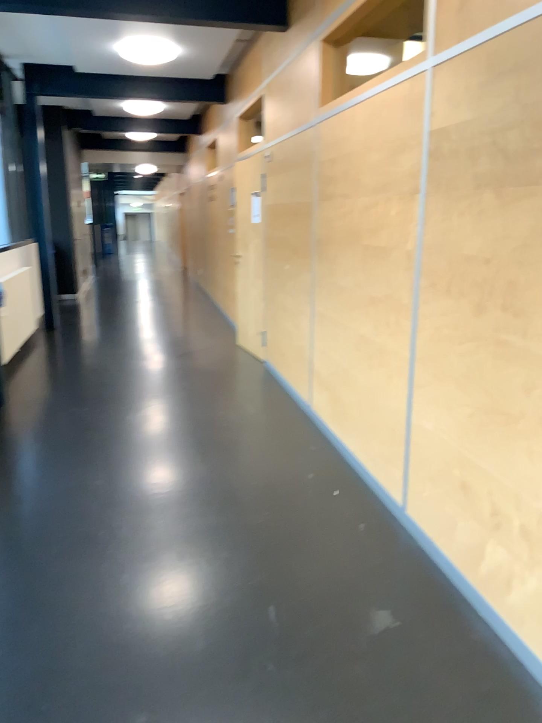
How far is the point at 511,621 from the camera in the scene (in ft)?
7.04

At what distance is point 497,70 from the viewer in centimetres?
202

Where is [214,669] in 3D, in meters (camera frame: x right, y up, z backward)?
(-0.18, -1.05, -1.98)

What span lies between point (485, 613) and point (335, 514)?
976 mm

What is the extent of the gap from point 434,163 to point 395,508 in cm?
164

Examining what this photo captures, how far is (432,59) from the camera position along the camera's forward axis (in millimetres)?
2258

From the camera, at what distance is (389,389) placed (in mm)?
2914

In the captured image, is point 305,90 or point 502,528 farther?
point 305,90

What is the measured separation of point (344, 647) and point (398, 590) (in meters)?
0.41

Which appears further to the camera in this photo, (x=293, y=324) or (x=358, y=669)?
(x=293, y=324)

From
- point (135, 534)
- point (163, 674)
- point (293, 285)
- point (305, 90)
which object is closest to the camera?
point (163, 674)

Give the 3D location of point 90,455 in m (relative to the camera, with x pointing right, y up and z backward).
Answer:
(-1.12, -0.63, -3.72)

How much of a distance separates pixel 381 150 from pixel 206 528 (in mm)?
2061

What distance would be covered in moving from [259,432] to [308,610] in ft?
6.18

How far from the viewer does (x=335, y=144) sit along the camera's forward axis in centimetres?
368

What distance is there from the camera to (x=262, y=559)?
2.62 meters

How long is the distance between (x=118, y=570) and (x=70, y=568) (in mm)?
213

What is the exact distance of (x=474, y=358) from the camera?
2.26 metres

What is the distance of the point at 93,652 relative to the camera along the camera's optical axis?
6.73 feet

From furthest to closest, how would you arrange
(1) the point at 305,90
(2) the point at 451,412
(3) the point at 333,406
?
(1) the point at 305,90
(3) the point at 333,406
(2) the point at 451,412

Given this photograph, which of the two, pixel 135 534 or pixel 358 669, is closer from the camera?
pixel 358 669

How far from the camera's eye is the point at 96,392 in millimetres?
4949

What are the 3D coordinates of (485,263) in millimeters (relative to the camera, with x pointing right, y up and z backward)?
(793, 334, -2201)
